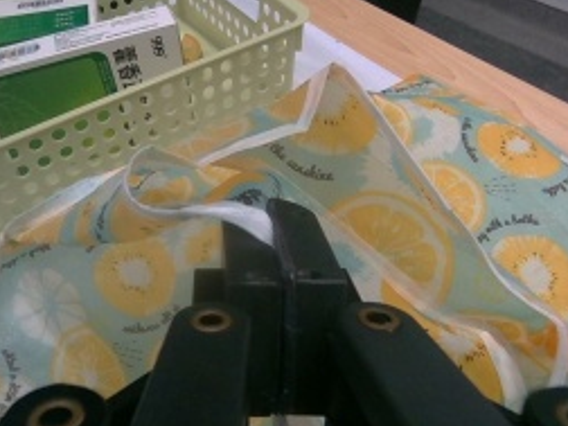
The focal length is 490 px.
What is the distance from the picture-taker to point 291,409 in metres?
0.082

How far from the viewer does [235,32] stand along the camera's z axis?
0.430 metres

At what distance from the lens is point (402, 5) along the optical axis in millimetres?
1535

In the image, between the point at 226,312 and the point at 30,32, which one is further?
the point at 30,32

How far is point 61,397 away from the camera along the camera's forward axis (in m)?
0.057

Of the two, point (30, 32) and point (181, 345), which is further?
point (30, 32)

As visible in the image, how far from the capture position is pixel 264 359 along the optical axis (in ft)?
0.270

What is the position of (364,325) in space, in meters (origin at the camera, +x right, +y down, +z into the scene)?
(0.011, 0.016, 0.073)

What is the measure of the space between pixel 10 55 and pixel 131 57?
7.8 centimetres

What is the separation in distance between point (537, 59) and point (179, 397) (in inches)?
68.46

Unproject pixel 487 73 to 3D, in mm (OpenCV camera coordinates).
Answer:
(183, -127, 471)

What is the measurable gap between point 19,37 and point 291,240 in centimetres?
33.8

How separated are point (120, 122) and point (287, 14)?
14.6cm

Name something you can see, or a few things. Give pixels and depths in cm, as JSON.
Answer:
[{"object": "garment", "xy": [255, 219], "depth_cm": 10.8}]

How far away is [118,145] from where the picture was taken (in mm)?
321

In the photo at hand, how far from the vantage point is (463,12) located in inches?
68.13

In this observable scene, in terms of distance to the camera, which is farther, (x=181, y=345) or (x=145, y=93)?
(x=145, y=93)

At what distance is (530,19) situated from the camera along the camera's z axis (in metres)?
1.647
